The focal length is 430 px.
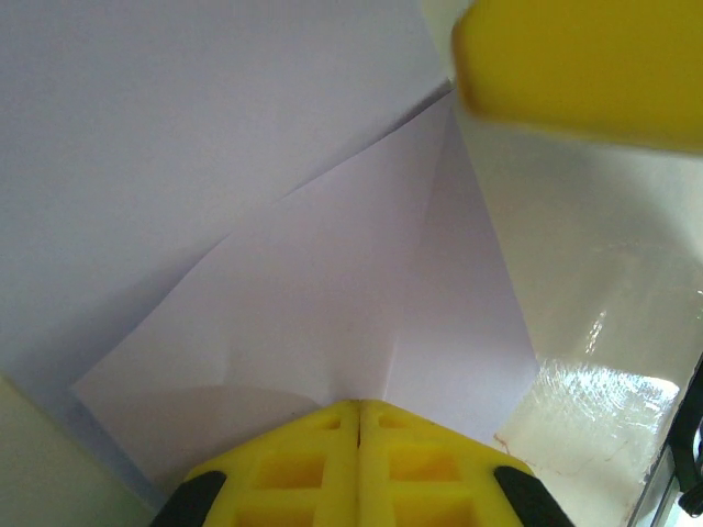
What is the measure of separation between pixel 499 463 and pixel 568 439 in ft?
0.381

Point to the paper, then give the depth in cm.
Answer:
[330,286], 8.8 cm

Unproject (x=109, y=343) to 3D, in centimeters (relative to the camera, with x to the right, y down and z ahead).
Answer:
(-3.7, 1.2, 6.5)

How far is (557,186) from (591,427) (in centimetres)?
10.0

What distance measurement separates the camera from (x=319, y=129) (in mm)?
82

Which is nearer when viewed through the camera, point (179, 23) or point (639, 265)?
point (179, 23)

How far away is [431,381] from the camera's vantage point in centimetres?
11.0

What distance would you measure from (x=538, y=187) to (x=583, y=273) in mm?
44

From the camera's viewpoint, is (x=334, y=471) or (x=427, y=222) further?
(x=427, y=222)

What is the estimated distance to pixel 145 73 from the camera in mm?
64

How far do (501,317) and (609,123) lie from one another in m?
0.083

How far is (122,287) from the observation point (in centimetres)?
6.5

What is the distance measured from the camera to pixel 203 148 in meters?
0.070

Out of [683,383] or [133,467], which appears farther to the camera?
[683,383]

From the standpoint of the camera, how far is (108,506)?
0.220ft

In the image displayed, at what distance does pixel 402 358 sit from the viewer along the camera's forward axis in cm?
10.3

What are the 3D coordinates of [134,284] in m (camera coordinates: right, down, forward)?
(-0.033, 0.003, 0.066)

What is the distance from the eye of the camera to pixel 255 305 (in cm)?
7.8
